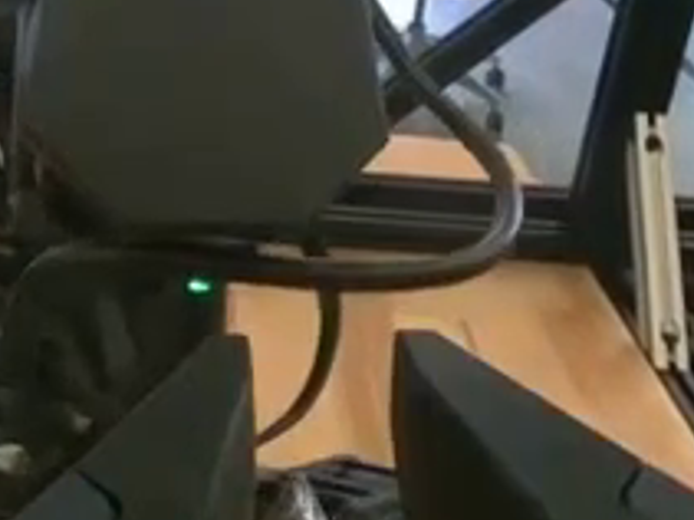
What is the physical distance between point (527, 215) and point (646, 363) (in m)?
0.150

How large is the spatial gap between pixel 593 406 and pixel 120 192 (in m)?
0.444

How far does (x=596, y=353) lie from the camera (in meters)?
0.623

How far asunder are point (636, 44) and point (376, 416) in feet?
0.901

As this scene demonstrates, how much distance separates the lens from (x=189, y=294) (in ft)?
0.804

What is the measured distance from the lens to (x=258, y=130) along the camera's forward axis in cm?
18.0

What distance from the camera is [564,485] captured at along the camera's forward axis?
2.96 inches

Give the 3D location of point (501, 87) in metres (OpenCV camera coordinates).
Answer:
(0.469, -0.539, 3.341)

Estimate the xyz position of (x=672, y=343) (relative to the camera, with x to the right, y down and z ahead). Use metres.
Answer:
(0.181, 0.046, 0.627)

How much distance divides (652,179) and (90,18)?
52.8 cm

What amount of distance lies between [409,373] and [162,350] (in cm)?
15.1

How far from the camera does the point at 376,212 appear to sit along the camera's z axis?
2.271 feet

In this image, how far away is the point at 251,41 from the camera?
0.180 meters

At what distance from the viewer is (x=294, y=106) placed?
0.595 ft

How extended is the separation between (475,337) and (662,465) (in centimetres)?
12.2

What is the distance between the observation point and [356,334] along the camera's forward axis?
0.599 metres

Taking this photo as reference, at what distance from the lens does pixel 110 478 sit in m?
0.072

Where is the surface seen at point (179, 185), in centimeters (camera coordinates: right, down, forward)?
(-2.8, -1.2, 17.6)
